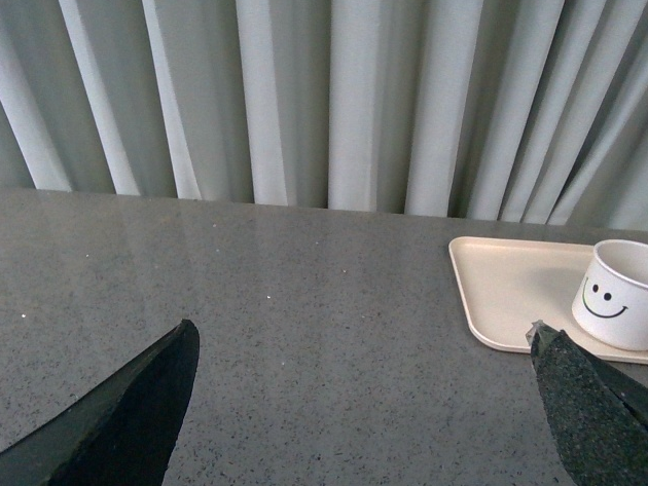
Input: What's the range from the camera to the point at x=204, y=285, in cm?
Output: 50.7
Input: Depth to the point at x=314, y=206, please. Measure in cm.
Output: 72.4
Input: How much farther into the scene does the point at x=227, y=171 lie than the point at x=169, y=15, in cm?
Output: 17.3
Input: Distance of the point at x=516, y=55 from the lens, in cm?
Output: 51.9
